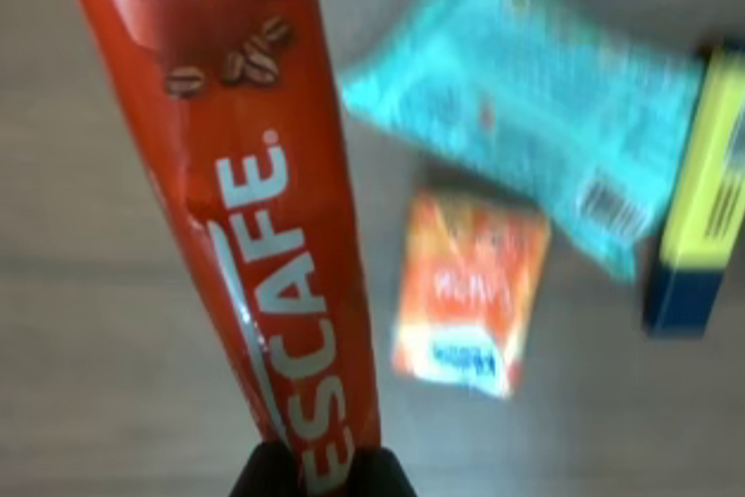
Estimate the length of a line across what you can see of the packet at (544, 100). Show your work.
Physical span ≈ 11.0 cm
Opposite edges: (407, 15), (674, 181)
Apparent span = √((674 - 407)² + (181 - 15)²) = 314 px
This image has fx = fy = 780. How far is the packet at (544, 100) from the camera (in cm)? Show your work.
Depth = focal length × physical span / apparent span = 780 × 11.0 / 314 = 27.3 cm
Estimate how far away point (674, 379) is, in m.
0.317
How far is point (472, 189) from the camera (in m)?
0.308
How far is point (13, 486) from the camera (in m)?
0.403
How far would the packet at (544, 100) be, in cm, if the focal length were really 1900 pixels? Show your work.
Depth = focal length × physical span / apparent span = 1900 × 11.0 / 314 = 66.6 cm
